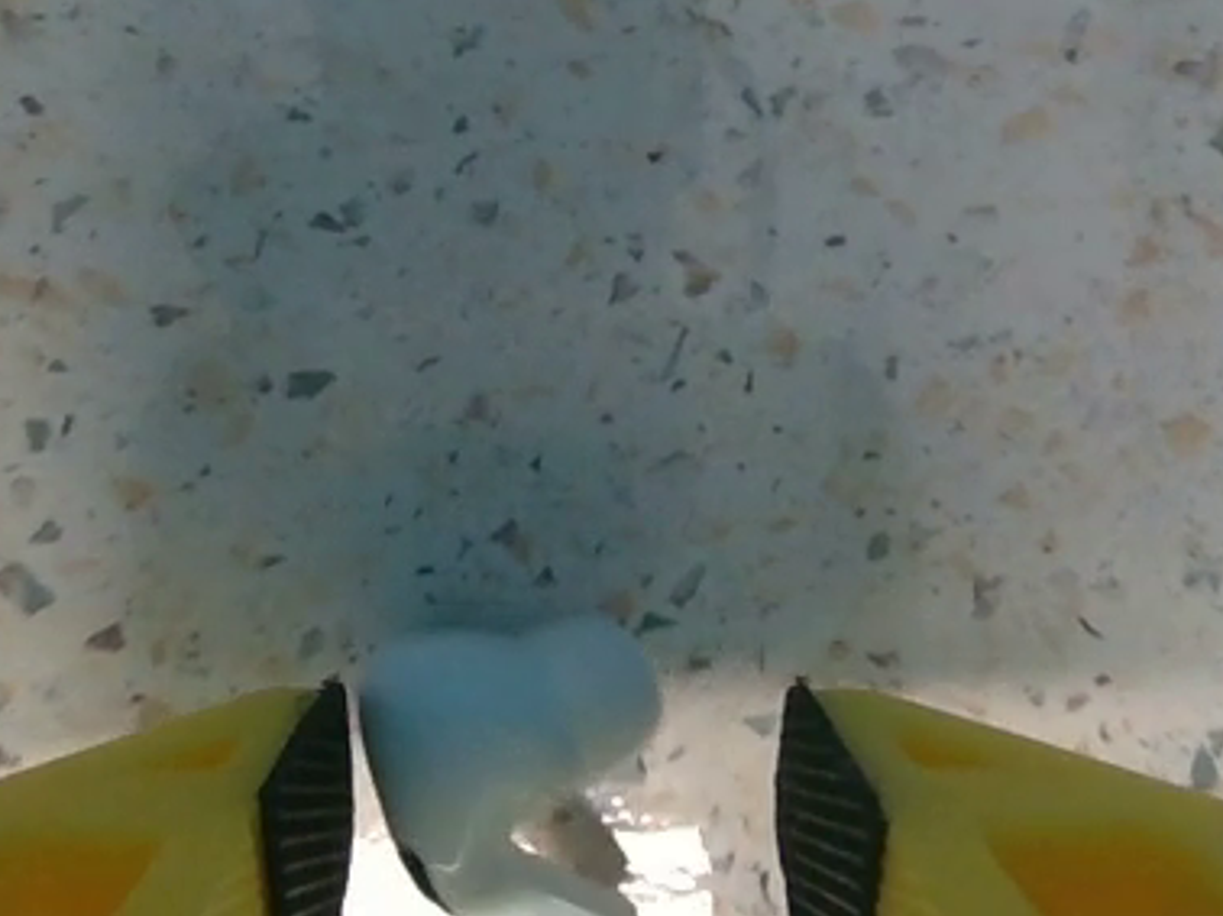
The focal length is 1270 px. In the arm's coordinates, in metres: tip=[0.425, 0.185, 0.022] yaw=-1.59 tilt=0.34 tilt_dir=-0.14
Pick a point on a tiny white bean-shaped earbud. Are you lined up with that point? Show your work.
Tiny white bean-shaped earbud: pixel (493, 765)
Going straight down, the gripper lands at: (563, 752)
Error right in the picture: about -0.005 m
Error up in the picture: about 0.002 m
Picture right, in the arm's axes = (cos(yaw), sin(yaw)) = (cos(-1.59), sin(-1.59)) = (-0.019, -1.000)
Picture up, in the arm's axes = (-sin(yaw), cos(yaw)) = (1.000, -0.019)
Move = error right * picture right + error up * picture up = -0.005 * (-0.019, -1.000) + 0.002 * (1.000, -0.019) = (0.002, 0.005) m
New position = tip + move = (0.425, 0.185) + (0.002, 0.005) = (0.427, 0.190) m
Distance to move = sqrt(0.002^2 + 0.005^2) = 0.005 m
Lined up (within 0.02 m)? 0.005 < 0.02, so yes
